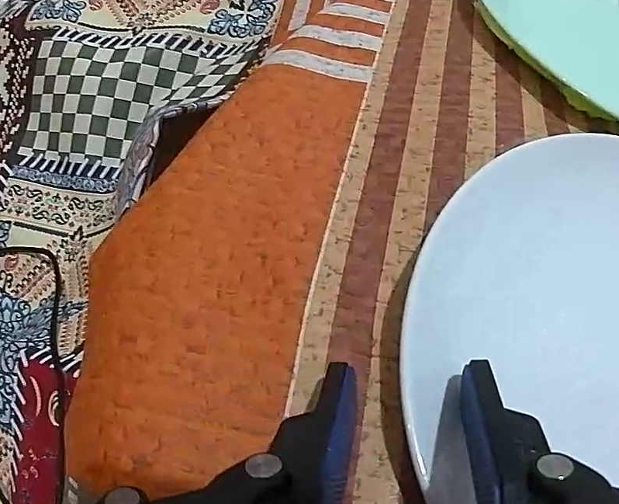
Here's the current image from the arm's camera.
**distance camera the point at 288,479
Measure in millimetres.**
Approx. 77 millimetres

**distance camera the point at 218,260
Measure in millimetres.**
Approx. 149 millimetres

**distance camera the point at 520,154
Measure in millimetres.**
Approx. 146 millimetres

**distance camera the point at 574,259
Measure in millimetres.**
Approx. 136 millimetres

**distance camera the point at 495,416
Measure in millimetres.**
Approx. 87 millimetres

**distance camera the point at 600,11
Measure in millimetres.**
Approx. 238 millimetres

